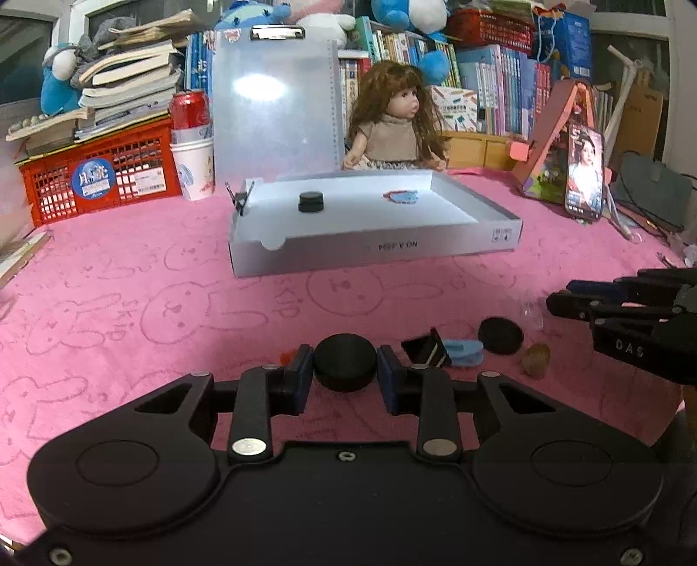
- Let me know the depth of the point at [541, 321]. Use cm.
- roughly 22.3 cm
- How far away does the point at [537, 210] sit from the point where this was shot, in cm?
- roughly 46.6 cm
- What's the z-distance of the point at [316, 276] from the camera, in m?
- roughly 0.275 m
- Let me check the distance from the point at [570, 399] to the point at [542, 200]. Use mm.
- roughly 469 mm
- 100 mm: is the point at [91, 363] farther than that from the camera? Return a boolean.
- true
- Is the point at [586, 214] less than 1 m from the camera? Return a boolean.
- true
